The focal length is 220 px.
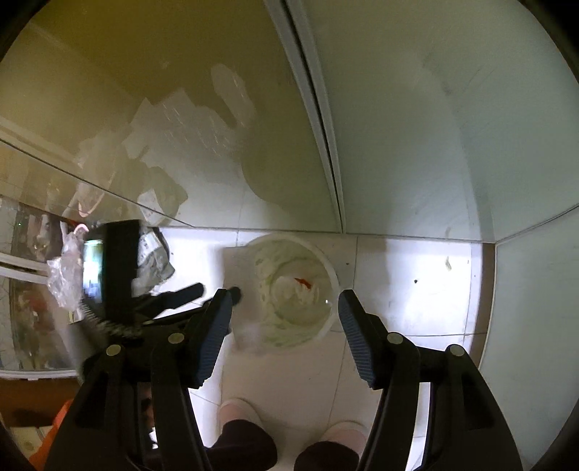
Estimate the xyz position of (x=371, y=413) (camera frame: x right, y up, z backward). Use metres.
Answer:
(0.213, -0.417, -0.379)

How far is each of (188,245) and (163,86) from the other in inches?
22.04

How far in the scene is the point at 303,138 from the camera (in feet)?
0.447

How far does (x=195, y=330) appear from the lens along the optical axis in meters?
0.080

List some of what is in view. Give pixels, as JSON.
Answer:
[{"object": "small red scrap", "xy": [304, 283]}]

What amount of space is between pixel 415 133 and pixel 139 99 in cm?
16.7

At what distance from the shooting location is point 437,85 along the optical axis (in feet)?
0.211

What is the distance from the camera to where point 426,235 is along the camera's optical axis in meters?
0.366

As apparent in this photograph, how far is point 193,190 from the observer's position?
26.4 cm

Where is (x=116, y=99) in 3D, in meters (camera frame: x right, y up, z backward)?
(-0.102, 0.086, -0.087)

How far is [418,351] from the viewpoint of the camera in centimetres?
6.1

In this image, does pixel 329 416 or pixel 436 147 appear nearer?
pixel 436 147

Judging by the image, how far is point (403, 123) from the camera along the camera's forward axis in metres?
0.100

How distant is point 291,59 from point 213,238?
541 millimetres

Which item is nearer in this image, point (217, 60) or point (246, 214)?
point (217, 60)

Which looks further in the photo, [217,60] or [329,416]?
[329,416]

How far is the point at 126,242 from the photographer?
11.8 cm

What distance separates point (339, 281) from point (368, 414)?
0.350 m
